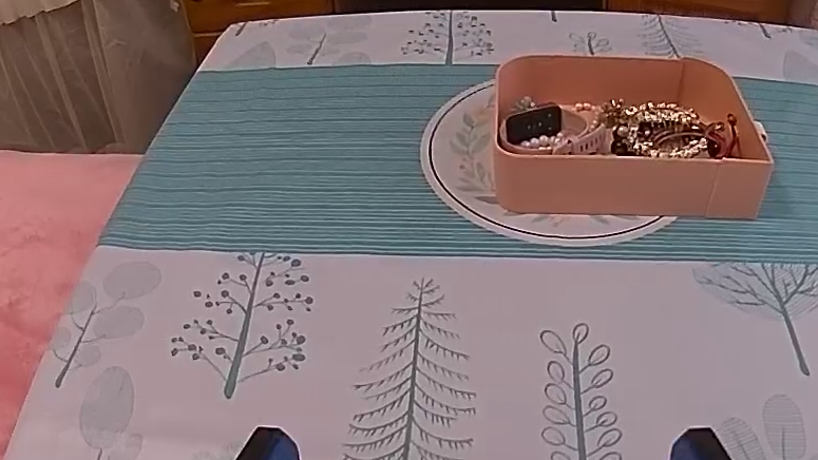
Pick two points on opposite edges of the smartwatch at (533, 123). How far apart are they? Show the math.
Physical size ≈ 4.8 cm
Opposite edges: (501, 131), (563, 116)
Apparent size = √((563 − 501)² + (131 − 116)²) = 64 px
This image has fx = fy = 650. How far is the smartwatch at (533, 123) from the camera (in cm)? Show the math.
Distance = focal length × physical size / apparent size = 650 × 4.8 / 64 = 48.8 cm
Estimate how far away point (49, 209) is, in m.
0.626
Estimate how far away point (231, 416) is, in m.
0.316
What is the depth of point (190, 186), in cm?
44.6
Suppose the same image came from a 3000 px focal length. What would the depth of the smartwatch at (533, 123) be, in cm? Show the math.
Distance = focal length × physical size / apparent size = 3000 × 4.8 / 64 = 225.0 cm
